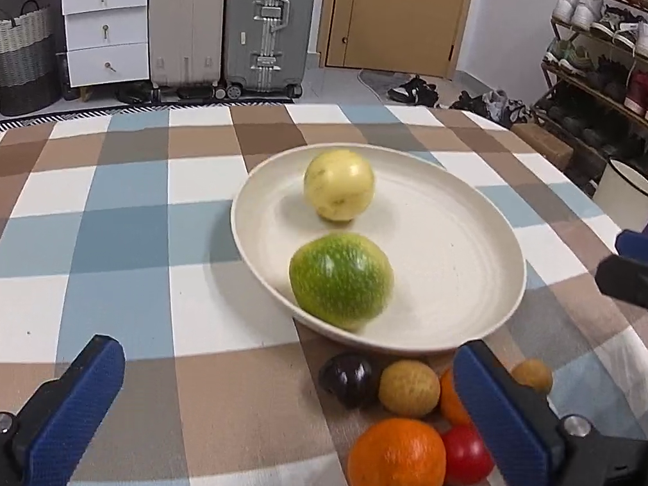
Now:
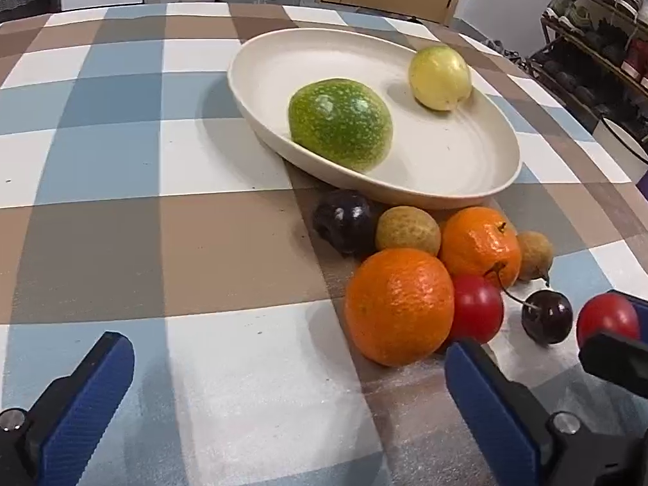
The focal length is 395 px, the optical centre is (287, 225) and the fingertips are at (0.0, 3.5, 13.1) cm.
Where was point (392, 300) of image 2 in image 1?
[387, 475]
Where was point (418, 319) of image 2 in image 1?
out of view
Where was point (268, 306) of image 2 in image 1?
[280, 464]
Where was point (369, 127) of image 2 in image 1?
[368, 288]
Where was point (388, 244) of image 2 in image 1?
[388, 404]
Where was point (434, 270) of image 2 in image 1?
[426, 444]
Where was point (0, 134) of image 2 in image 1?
[14, 276]
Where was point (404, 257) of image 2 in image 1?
[399, 433]
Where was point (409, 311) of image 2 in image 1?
[401, 484]
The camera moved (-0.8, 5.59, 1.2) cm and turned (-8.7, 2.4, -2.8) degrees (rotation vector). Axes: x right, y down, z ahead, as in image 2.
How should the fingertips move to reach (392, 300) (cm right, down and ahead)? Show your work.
Match in image 1: (387, 475)
Lens distortion: too large to triangulate
Estimated depth ≈ 14.2 cm
Right of the camera ≈ 3.9 cm
Down from the camera ≈ 2.8 cm
Offset = (right, down, depth) - fingertips = (3.9, 2.8, 14.2) - (0.0, 3.5, 13.1) = (3.9, -0.7, 1.1) cm
Between the fingers? maybe
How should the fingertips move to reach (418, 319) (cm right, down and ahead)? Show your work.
Match in image 1: out of view, so can't triangulate
Estimated depth ≈ 13.9 cm
Right of the camera ≈ 4.9 cm
Down from the camera ≈ 3.5 cm
Offset = (right, down, depth) - fingertips = (4.9, 3.5, 13.9) - (0.0, 3.5, 13.1) = (4.9, 0.0, 0.8) cm
Between the fingers? maybe
